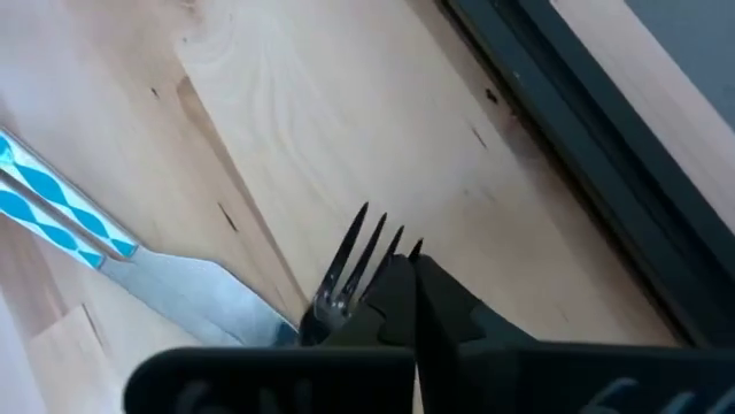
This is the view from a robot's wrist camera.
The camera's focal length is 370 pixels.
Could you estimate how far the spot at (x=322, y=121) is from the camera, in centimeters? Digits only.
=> 13.3
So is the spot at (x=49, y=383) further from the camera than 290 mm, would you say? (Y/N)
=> N.
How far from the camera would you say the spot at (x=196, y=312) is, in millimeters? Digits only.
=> 142
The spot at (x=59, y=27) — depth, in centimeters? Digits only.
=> 17.0
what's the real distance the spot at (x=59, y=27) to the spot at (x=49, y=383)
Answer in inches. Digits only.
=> 6.3
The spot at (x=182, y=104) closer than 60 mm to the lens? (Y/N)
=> N.
